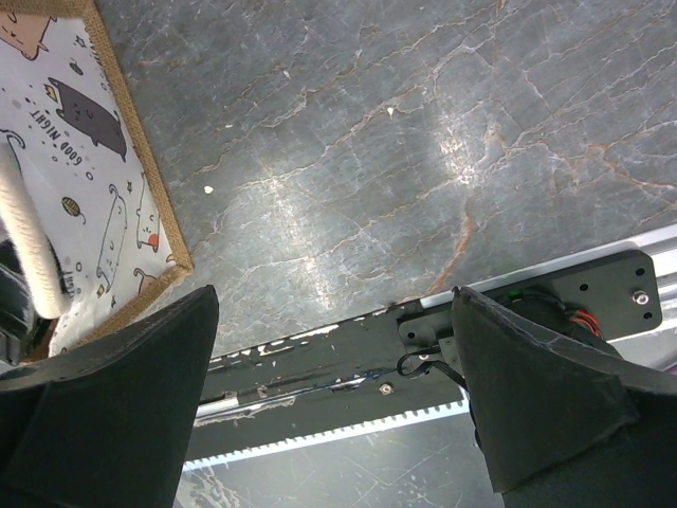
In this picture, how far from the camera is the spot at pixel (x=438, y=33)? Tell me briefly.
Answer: Somewhere near 27.5 centimetres.
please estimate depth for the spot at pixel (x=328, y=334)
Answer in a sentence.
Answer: Its depth is about 37.9 centimetres.
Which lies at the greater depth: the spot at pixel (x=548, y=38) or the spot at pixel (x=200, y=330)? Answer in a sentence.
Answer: The spot at pixel (x=548, y=38) is more distant.
